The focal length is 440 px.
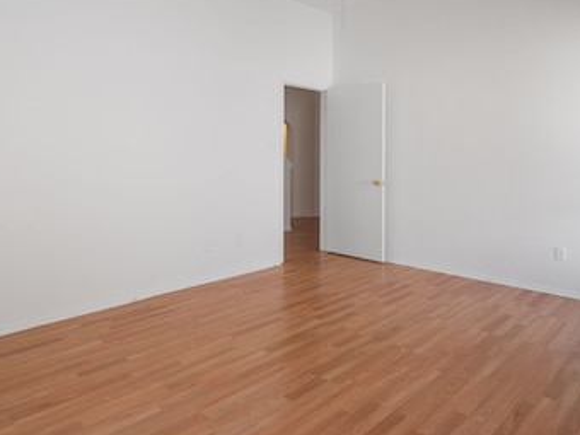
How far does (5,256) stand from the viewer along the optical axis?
3210mm

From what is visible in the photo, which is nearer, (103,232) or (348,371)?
(348,371)

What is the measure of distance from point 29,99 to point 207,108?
5.53 ft

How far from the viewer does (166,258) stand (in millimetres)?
4263

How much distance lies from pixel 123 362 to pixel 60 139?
180cm

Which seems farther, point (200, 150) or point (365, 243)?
point (365, 243)

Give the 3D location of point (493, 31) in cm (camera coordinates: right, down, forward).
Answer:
(215, -198, 448)

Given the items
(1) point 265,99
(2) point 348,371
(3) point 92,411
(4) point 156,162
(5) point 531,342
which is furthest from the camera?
(1) point 265,99

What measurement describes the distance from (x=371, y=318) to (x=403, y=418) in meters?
1.36

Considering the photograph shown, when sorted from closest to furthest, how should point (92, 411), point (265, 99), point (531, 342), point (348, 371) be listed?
point (92, 411), point (348, 371), point (531, 342), point (265, 99)

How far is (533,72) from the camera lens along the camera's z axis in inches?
170

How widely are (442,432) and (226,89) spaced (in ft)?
11.8

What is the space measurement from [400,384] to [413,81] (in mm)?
3647

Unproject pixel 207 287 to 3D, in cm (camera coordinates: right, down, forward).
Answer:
(-85, 67, 451)

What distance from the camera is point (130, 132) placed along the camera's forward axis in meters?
3.83

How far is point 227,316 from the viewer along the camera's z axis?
372cm

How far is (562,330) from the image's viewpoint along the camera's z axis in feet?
11.8

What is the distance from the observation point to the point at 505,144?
15.0 feet

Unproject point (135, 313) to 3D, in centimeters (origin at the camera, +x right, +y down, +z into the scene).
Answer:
(-131, 78, 377)

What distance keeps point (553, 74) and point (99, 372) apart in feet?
15.2

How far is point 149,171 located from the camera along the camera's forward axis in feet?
13.2

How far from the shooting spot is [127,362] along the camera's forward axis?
2.91 metres

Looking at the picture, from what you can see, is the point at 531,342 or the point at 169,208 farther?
the point at 169,208
